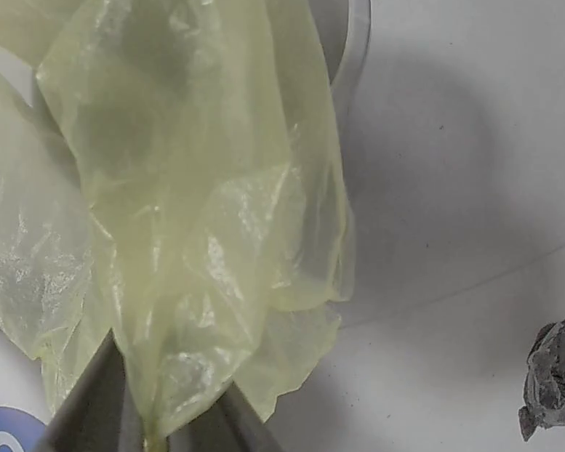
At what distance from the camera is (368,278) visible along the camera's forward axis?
398 mm

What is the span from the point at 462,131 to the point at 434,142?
32mm

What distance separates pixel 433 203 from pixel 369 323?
13.1 cm

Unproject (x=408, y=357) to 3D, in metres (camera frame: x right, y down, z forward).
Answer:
(0.126, 0.130, 0.387)

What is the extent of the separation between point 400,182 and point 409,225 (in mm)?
43

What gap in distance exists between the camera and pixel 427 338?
385 millimetres

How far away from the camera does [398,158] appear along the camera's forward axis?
1.297ft

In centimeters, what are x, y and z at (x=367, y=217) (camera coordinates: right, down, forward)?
(8.6, -0.7, 40.2)

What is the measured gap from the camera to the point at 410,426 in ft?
1.256

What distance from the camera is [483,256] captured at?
0.377m

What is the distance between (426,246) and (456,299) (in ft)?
0.191

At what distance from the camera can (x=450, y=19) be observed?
0.386 meters

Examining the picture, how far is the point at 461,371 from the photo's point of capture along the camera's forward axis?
37.7 centimetres

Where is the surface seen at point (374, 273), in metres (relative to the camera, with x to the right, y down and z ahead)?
(0.091, 0.048, 0.397)

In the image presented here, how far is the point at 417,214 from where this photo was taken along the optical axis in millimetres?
390

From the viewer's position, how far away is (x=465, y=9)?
38.2 cm

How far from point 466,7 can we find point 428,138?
0.158m
